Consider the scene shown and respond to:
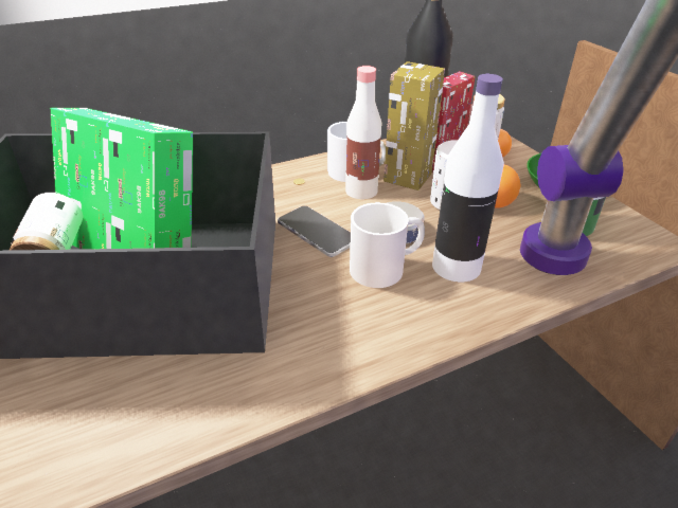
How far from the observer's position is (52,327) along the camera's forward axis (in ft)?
2.266

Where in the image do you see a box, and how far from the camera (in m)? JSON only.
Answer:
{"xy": [412, 124], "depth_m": 0.988}

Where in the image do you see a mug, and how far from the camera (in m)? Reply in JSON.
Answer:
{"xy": [380, 251], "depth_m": 0.796}

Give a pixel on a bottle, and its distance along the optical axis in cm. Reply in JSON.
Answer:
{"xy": [470, 189], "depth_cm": 75.3}

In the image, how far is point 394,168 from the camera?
1056 millimetres

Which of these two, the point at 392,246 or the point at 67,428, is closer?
the point at 67,428

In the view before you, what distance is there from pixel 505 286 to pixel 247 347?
0.395 metres

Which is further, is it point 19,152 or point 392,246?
point 19,152

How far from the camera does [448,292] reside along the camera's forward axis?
83.1 cm

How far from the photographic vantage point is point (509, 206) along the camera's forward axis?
101.8 cm

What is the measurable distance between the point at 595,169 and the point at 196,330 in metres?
0.572

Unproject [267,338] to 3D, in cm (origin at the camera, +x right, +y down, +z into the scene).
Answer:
(-9.6, 11.3, 75.5)

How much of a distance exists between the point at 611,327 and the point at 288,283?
1053mm

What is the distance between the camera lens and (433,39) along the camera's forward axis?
103.2 centimetres

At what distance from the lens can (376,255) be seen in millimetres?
801

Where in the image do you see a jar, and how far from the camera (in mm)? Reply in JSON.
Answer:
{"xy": [49, 224], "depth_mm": 735}

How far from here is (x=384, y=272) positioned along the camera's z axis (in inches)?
32.30

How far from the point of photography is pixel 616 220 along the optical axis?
98.7 cm

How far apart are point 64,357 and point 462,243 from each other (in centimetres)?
55.9

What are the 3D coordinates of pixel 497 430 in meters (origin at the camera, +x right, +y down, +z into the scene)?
(0.425, 0.474, 1.506)

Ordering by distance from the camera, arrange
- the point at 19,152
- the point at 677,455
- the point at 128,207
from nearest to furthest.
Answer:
1. the point at 128,207
2. the point at 19,152
3. the point at 677,455
